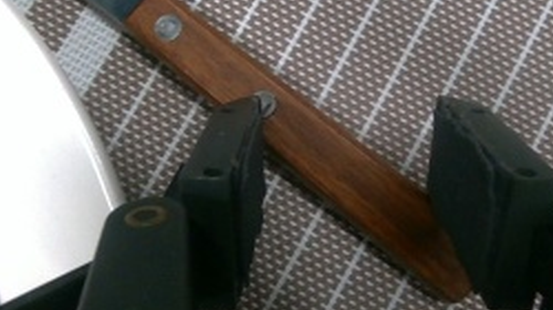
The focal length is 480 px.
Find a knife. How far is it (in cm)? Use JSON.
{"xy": [366, 191], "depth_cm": 10.9}
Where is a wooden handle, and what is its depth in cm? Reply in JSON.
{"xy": [339, 169], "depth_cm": 10.9}
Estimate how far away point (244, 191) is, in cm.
7.5
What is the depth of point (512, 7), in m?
0.12
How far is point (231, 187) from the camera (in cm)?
6.9
